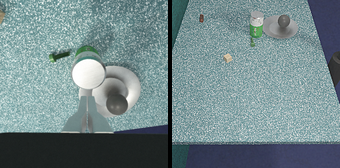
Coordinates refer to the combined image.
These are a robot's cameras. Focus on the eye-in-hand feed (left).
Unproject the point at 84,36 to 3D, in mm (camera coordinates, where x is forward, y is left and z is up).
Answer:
(271, -2, 123)

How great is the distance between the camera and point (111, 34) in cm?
26.8

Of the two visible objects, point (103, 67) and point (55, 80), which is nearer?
point (103, 67)

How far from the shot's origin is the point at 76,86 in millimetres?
342

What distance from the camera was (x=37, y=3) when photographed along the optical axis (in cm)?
24.0

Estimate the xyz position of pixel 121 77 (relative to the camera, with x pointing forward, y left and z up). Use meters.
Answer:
(0.316, -0.113, 0.021)

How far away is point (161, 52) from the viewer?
11.41 inches

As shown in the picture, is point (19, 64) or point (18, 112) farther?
point (18, 112)

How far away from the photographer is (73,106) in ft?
1.254

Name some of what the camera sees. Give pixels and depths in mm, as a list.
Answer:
- ball (117, 104): 296 mm
- can (87, 68): 184 mm
- plate (114, 85): 335 mm
- bolt (54, 57): 282 mm

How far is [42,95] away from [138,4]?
0.366 m

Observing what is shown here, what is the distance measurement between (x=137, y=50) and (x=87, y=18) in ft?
0.522

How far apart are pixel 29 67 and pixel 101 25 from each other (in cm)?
22.9

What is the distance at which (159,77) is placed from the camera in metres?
0.327

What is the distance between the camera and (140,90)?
330 mm

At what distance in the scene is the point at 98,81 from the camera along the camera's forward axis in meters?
0.196

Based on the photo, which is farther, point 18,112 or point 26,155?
point 18,112

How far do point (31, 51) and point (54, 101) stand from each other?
0.174 meters
